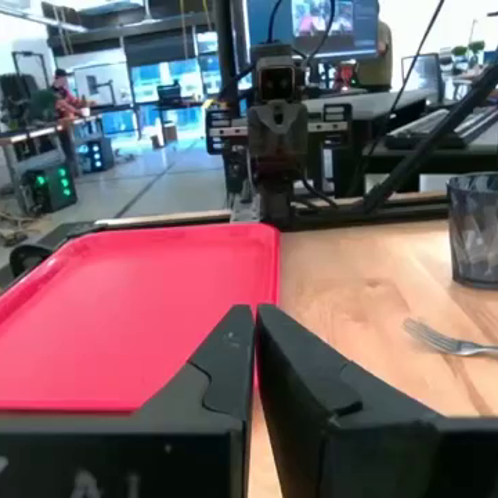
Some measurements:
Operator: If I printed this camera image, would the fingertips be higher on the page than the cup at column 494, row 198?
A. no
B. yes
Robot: A.
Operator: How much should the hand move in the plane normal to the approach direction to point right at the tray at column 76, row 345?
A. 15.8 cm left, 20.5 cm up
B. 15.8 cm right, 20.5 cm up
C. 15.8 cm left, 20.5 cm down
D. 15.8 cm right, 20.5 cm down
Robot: C.
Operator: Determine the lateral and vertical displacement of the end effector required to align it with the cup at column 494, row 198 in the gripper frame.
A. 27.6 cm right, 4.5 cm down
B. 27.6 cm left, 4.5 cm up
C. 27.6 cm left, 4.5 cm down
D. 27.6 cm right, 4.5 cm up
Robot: A.
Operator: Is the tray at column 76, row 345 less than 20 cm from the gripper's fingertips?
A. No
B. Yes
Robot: A.
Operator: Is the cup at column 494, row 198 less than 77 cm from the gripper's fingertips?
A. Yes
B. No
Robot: A.
